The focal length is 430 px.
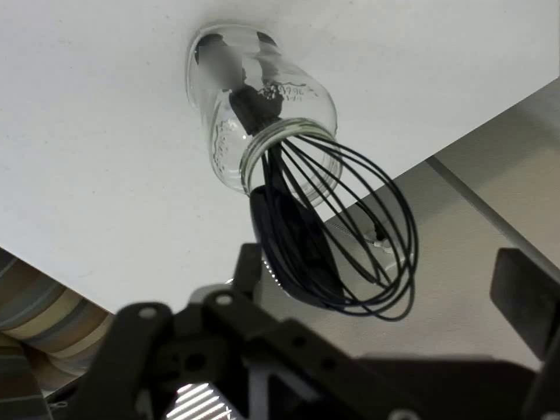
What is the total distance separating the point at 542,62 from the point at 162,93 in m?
0.43

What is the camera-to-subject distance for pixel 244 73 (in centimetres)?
28.1

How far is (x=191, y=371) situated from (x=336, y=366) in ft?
0.16

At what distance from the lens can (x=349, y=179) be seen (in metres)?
0.51

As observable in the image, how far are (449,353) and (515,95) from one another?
50.0cm

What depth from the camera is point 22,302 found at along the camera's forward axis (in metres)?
0.53

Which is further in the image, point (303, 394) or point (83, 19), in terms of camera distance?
point (83, 19)

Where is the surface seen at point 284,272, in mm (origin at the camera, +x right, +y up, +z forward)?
(2, -32, 217)

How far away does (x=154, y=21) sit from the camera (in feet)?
1.11

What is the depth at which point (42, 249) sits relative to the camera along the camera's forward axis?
17.24 inches

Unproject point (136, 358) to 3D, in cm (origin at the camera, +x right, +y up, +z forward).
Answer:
(-3.0, -3.2, 9.2)

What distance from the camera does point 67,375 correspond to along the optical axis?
0.67 m

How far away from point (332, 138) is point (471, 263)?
0.74m

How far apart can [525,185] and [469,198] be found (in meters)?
0.39

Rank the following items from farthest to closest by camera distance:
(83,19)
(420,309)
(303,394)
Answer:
(420,309) > (83,19) > (303,394)

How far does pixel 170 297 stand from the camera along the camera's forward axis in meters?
0.54

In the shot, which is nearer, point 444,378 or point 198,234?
point 444,378

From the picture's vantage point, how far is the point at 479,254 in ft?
2.88

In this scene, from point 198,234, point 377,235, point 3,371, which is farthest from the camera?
point 377,235

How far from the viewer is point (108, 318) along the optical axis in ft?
1.99

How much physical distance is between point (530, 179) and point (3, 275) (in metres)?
0.99

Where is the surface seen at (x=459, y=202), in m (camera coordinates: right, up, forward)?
(0.414, 0.017, 0.967)

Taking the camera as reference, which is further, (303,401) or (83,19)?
(83,19)
